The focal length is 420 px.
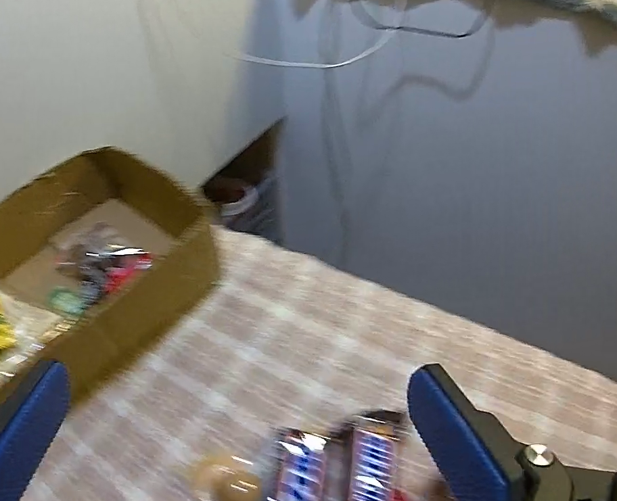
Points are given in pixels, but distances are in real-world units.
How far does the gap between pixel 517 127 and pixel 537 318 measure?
379 mm

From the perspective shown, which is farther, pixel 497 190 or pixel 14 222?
pixel 497 190

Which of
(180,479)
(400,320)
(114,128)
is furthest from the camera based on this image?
(114,128)

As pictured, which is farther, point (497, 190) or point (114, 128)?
point (497, 190)

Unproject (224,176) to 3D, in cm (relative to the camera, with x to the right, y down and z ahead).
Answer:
(-15.5, -13.9, 76.6)

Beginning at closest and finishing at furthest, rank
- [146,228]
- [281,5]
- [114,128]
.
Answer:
[146,228]
[114,128]
[281,5]

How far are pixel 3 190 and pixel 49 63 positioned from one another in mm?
132

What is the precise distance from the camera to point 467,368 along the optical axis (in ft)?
0.83

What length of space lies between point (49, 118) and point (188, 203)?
201 millimetres

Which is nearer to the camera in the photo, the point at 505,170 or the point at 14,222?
the point at 14,222

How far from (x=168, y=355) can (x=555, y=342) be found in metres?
0.76

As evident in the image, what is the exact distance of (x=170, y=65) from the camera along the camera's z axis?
456mm

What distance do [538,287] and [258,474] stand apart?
2.141ft

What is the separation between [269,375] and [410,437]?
0.311 feet

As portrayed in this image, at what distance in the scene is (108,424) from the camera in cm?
22.0

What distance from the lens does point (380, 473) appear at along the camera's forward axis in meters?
0.19

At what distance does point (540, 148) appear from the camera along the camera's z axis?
53.7 centimetres

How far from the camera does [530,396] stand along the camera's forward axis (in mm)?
234

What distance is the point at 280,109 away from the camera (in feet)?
2.38

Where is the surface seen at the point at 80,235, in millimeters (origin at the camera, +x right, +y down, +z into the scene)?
(-199, -13, 328)

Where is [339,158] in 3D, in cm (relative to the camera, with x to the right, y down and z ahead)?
(6.0, -16.6, 74.6)

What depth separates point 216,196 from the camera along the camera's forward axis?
758 millimetres

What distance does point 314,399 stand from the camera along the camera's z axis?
0.24 metres
